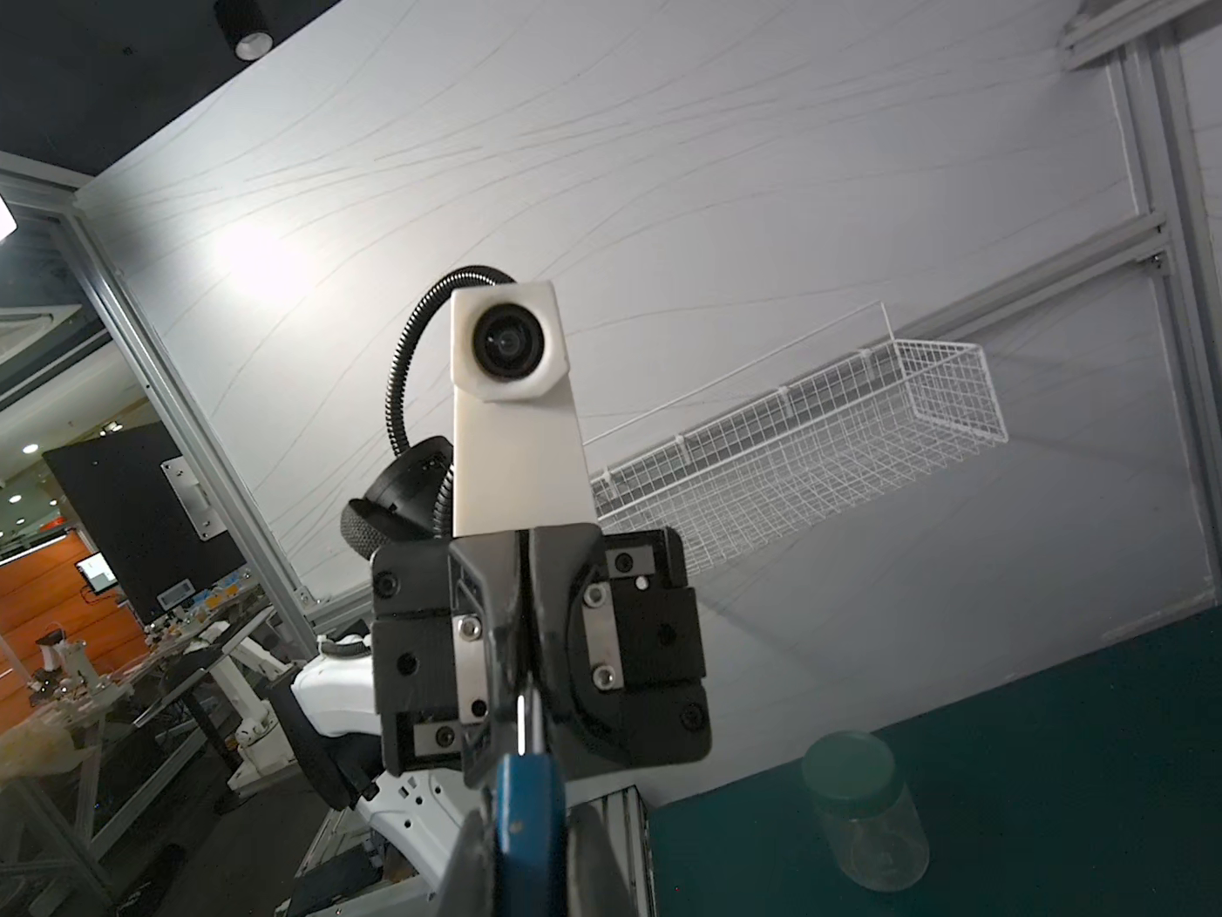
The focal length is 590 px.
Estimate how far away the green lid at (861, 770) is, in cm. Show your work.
Physical size ~ 7.8 cm
Edges: (809, 792), (892, 758)
Size in the image = sqrt((892 - 809)**2 + (792 - 758)**2) = 90 px
Depth = focal length * physical size / size in the image = 590 * 7.8 / 90 = 51.1 cm
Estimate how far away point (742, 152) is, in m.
0.60
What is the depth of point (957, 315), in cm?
61.1
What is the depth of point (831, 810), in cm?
53.5
